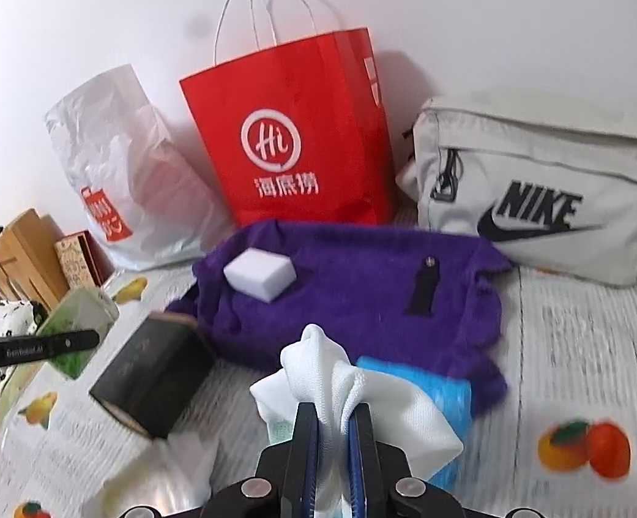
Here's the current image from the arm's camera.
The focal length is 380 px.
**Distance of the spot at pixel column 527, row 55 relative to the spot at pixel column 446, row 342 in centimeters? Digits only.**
40.4

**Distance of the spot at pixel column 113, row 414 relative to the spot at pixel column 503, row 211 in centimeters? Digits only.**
46.3

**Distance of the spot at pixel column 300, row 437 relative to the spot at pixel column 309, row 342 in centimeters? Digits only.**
4.8

